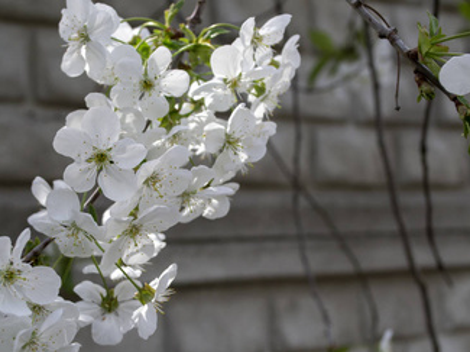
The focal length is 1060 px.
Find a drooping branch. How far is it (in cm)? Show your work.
Pixel: (337, 239)
Edges: (269, 141), (378, 339)
Size in pixels = sqrt((378 - 269)^2 + (339 - 141)^2) = 226 px
Real size ≈ 40.4 cm
Distance from the camera = focal length * real size / size in pixels = 1060 * 40.4 / 226 = 189.5 cm
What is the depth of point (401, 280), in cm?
217.4
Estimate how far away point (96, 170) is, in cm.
103.4
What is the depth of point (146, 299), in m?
1.110
